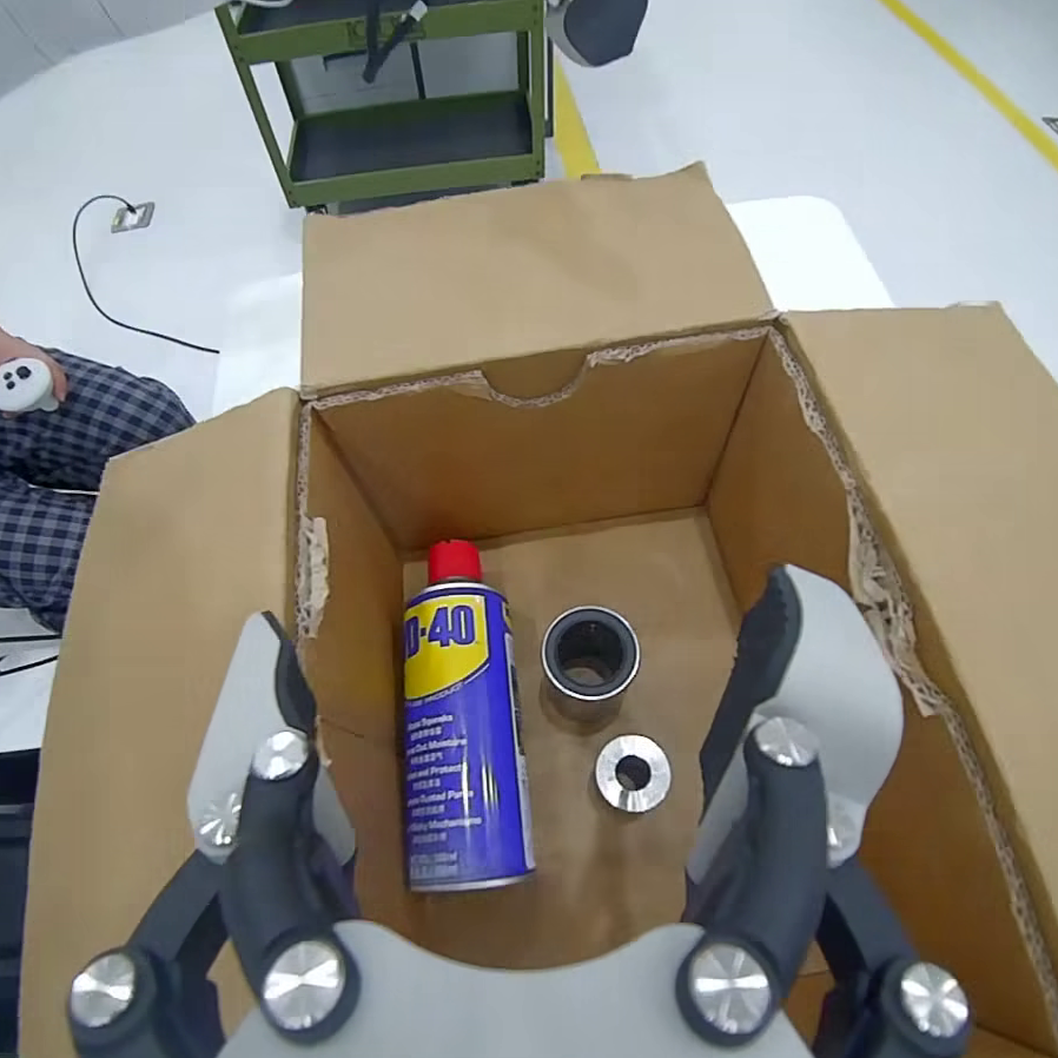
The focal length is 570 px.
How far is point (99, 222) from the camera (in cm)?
147.7
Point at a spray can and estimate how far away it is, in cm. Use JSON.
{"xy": [464, 742], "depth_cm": 28.2}
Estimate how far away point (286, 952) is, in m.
0.059
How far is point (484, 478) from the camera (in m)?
0.331
